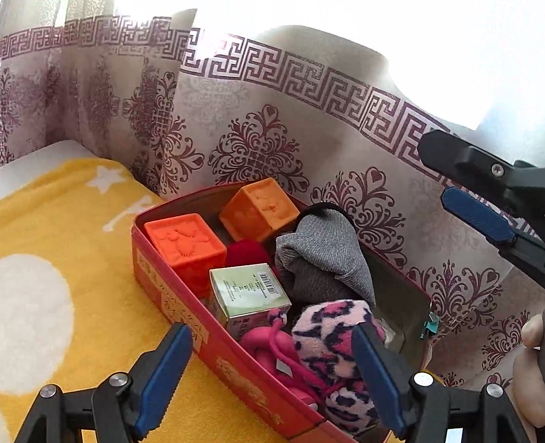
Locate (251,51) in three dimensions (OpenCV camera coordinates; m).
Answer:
(-0.022, -0.185, 0.244)

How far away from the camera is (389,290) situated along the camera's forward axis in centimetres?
25.3

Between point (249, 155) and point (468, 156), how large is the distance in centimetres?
27.9

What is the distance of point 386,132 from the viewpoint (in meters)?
0.211

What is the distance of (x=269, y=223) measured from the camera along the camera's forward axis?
0.829ft

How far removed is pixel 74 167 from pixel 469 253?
493 mm

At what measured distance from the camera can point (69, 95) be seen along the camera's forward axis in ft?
1.125

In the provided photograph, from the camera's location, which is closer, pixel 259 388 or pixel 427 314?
pixel 259 388

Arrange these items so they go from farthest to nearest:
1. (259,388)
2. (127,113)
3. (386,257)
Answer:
(127,113)
(386,257)
(259,388)

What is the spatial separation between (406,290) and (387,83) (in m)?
0.202

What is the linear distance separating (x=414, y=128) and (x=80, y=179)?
40.3 cm

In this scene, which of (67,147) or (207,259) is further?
(67,147)

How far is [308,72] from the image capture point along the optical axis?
0.845 ft

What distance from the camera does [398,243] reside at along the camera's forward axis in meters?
0.254

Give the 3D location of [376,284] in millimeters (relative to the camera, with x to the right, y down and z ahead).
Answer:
(110, 65, 261)

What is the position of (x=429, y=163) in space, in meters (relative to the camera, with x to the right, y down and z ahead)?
(0.067, -0.027, 0.098)

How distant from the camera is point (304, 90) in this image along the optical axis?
0.268 m

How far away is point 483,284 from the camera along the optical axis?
0.177 meters

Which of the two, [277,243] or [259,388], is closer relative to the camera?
[259,388]

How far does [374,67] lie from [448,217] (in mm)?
163

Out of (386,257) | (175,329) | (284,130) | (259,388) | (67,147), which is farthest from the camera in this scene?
(67,147)

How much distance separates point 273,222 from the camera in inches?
10.10

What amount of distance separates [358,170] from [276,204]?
0.293 ft
